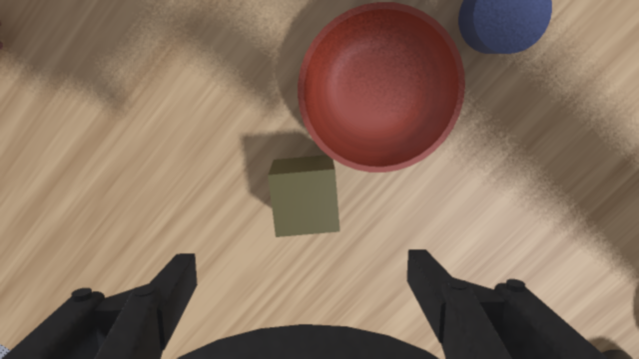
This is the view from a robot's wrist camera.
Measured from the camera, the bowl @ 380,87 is 221 mm away.
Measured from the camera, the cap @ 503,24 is 197 mm away.
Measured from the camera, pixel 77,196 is 238 mm away.
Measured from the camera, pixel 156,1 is 212 mm away.
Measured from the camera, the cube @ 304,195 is 207 mm away.
